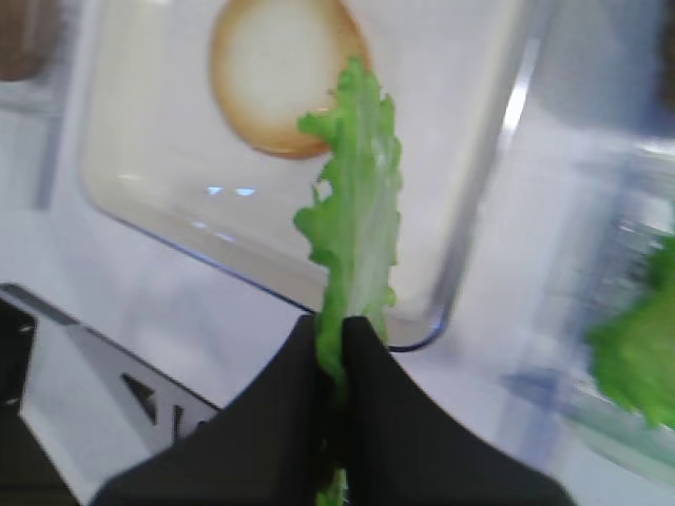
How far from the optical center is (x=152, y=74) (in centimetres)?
34.1

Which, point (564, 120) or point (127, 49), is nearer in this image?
point (564, 120)

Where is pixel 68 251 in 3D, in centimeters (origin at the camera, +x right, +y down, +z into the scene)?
(-20.6, 1.1, 39.2)

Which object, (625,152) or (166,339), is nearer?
(625,152)

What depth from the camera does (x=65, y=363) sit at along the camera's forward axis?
399mm

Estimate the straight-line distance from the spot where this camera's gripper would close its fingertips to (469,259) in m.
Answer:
0.151

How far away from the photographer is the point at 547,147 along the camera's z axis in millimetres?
243

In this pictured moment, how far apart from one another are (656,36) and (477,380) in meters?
0.175

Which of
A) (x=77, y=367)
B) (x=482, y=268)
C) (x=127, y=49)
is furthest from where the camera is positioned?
(x=77, y=367)

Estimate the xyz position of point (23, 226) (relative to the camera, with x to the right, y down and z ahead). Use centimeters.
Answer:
(-25.2, -0.9, 41.3)

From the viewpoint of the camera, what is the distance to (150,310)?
35.6 cm

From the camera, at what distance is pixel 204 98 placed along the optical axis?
0.325 metres

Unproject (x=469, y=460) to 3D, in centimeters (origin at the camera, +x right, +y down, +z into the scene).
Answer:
(1.6, 2.7, 6.3)

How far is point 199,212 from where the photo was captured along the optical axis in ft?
1.087

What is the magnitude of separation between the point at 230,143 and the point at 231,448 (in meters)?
0.272

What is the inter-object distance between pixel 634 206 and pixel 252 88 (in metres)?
0.203

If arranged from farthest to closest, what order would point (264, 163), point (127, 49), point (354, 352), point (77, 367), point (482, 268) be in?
point (77, 367), point (127, 49), point (264, 163), point (482, 268), point (354, 352)

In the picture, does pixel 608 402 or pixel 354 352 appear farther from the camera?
pixel 608 402

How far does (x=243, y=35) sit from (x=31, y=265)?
262 millimetres

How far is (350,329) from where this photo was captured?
0.109 m

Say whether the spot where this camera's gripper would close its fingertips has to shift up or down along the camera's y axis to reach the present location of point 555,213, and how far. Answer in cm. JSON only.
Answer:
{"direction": "up", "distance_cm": 3.6}

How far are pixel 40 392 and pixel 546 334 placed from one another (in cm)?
38.3

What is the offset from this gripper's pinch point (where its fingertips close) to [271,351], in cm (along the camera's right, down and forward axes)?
(-4.1, 4.4, 19.0)

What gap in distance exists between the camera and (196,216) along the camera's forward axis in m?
0.331

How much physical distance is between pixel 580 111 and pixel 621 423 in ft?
0.463

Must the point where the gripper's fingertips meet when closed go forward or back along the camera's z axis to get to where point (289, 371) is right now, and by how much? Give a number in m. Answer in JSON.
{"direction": "back", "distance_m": 0.033}

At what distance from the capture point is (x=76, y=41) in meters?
0.370
